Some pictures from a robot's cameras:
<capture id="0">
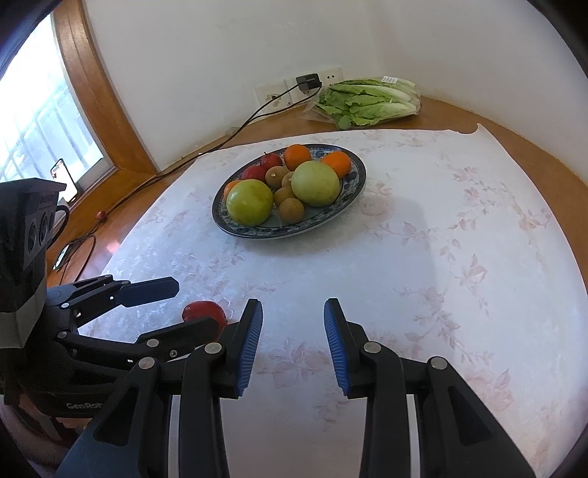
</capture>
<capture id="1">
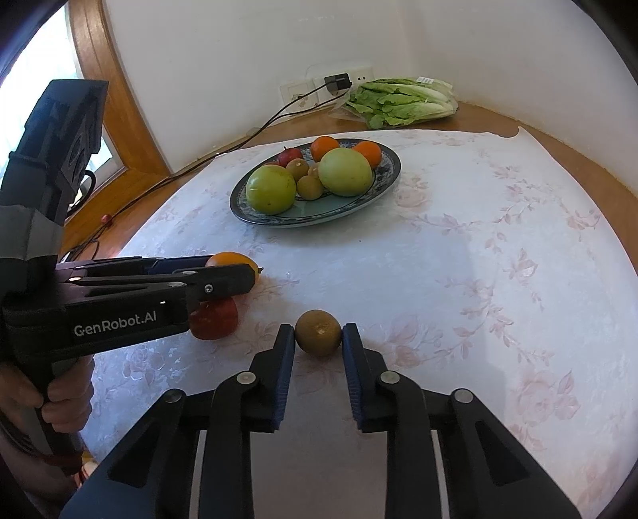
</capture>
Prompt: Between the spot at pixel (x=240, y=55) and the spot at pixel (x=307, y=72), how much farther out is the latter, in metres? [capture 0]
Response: 0.09m.

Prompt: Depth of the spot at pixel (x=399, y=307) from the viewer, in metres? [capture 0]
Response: 0.14m.

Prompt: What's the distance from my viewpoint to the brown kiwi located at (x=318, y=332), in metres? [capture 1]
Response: 0.11m.

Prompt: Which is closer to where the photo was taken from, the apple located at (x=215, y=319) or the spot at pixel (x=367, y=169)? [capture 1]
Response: The apple located at (x=215, y=319).

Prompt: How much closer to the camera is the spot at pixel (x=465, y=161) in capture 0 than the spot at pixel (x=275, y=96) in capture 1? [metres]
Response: 0.28m.

